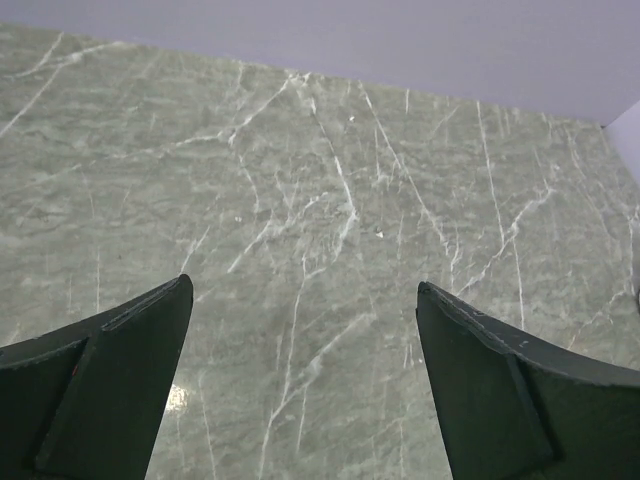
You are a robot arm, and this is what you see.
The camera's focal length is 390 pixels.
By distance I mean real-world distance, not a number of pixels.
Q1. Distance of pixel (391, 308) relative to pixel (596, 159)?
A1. 59.7 centimeters

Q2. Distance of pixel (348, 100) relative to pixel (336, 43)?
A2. 8.3 centimeters

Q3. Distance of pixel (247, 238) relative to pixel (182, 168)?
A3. 11.5 centimeters

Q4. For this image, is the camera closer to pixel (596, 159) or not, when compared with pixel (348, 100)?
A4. no

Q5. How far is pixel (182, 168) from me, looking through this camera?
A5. 45.4 centimeters

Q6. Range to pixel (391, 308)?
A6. 45.0 centimeters

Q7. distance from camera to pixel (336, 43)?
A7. 57.9 centimeters

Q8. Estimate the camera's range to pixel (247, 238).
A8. 43.6 centimeters

